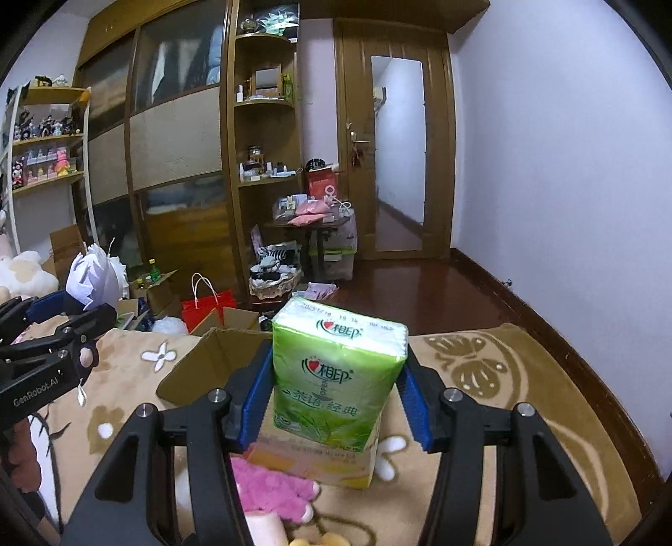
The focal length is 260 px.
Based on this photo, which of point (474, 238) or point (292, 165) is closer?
point (292, 165)

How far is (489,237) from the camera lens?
151.9 cm

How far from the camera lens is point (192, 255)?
1.406 metres

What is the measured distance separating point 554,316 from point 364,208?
1.460 metres

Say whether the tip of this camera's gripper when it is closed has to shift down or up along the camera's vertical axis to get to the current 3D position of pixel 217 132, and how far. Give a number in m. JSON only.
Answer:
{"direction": "up", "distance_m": 0.780}

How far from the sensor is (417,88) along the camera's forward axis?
1507 millimetres

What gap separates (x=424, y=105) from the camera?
154.6 cm

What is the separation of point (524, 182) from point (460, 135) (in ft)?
2.678

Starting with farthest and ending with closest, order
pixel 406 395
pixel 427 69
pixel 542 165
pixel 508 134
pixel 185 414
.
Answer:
pixel 427 69
pixel 508 134
pixel 542 165
pixel 406 395
pixel 185 414

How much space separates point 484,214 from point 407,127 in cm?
85.0

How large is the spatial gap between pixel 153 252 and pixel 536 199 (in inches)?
89.40

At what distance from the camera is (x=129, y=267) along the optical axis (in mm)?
1443

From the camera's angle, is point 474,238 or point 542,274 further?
point 474,238

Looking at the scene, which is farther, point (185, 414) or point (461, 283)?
point (461, 283)

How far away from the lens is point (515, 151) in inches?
42.57

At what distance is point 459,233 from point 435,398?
2.149 meters

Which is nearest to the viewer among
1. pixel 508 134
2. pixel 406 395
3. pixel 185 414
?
pixel 185 414

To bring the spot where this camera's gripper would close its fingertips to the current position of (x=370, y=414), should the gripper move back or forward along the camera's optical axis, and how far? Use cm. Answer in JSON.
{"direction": "back", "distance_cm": 3.1}

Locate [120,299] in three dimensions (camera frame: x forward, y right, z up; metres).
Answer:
(0.882, -0.980, -0.094)

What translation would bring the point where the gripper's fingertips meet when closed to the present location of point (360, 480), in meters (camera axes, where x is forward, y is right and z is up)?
(0.077, 0.025, -0.170)

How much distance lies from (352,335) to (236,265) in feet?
4.533

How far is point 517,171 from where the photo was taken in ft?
3.644

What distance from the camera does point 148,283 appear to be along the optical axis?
3.581 feet

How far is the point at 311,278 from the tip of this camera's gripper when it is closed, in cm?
145.8

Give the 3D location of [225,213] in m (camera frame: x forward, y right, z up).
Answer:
(1.323, -0.610, 0.364)

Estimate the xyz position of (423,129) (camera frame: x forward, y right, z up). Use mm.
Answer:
(1645, 666, 1128)

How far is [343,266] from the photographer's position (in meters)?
1.639
